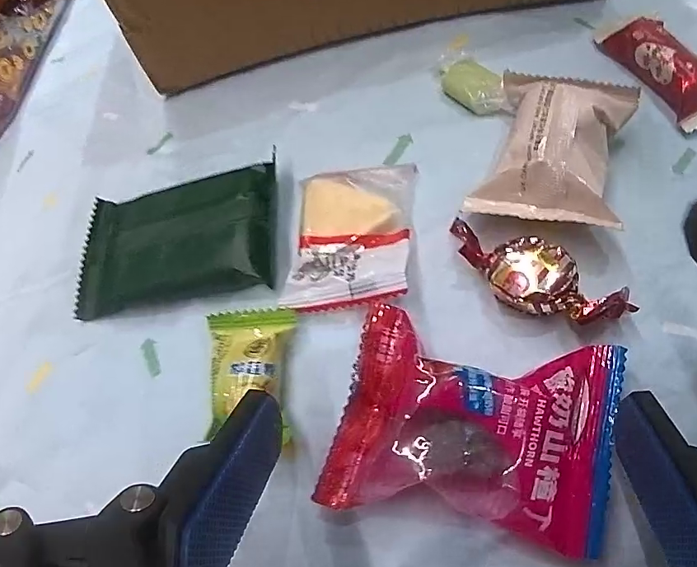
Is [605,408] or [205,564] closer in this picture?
[205,564]

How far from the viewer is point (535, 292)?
13.8 cm

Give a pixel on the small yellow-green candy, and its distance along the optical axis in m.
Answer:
(249, 363), 0.148 m

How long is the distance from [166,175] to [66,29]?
0.764 ft

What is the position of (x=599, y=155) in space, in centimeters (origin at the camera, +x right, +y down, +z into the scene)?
(8.0, -4.1, 14.4)

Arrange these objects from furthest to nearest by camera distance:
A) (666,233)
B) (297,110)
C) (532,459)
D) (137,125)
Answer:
(137,125) > (297,110) > (666,233) > (532,459)

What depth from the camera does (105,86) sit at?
0.257 metres

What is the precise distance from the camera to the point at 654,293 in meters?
0.139

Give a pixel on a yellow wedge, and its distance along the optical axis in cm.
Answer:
(356, 239), 16.3 cm

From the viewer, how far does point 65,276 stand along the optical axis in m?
0.201

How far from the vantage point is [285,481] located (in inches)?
5.67

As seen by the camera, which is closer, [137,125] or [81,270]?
[81,270]

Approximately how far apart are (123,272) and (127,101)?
114 millimetres

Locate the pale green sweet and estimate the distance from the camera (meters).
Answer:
(475, 86), 0.182 meters

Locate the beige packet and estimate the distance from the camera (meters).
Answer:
[554,156], 0.141 meters

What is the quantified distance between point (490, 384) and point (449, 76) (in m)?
0.129

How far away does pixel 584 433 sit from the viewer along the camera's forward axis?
112 mm

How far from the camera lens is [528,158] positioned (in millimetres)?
146

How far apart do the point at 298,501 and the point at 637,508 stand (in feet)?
0.321

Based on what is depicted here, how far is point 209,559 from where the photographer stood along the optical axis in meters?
0.078

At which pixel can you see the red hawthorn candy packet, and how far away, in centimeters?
[479,428], 11.4 centimeters

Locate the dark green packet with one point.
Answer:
[179, 239]

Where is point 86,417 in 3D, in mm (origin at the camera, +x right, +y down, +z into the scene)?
(-101, 50, 170)
